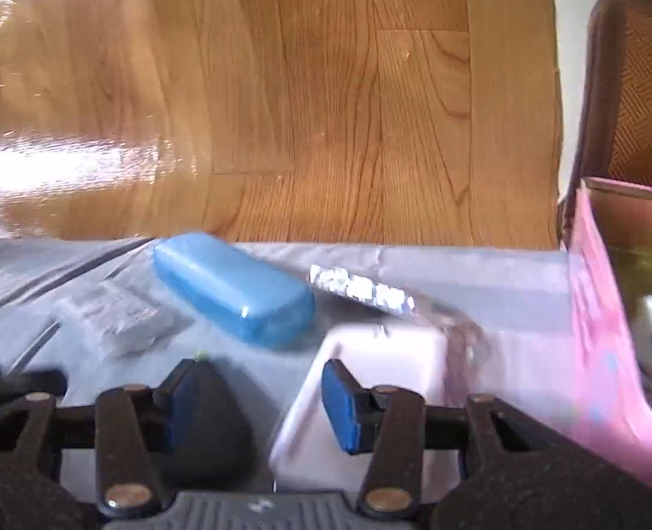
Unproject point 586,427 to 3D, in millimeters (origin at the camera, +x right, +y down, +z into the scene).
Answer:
(117, 69, 159)

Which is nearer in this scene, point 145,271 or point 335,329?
point 335,329

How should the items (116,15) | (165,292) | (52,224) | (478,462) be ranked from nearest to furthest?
(478,462)
(165,292)
(116,15)
(52,224)

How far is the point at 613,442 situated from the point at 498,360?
121 millimetres

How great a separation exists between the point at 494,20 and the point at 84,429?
1.414 ft

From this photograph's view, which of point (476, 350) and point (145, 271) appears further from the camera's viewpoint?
point (145, 271)

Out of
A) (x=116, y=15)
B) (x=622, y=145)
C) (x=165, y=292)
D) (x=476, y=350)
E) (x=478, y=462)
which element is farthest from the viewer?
(x=116, y=15)

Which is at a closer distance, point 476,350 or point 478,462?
point 478,462

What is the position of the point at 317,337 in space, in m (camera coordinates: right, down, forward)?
(-0.005, 0.044, 0.263)

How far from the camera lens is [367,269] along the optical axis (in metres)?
0.352

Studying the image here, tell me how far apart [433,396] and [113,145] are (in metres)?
0.447

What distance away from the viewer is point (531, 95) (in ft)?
1.218

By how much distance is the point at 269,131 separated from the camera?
1.422 feet

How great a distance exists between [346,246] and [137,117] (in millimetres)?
279

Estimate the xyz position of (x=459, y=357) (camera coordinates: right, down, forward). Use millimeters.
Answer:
(76, 51, 233)

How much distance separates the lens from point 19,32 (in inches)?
16.02

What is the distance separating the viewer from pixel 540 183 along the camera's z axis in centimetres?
40.8

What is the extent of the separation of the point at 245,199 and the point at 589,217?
0.320 meters

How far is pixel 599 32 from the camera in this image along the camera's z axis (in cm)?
31.1

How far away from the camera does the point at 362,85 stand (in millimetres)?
398

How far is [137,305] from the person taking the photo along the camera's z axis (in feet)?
0.905

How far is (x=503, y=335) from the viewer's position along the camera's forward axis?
261 mm

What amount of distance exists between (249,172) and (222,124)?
2.31 inches
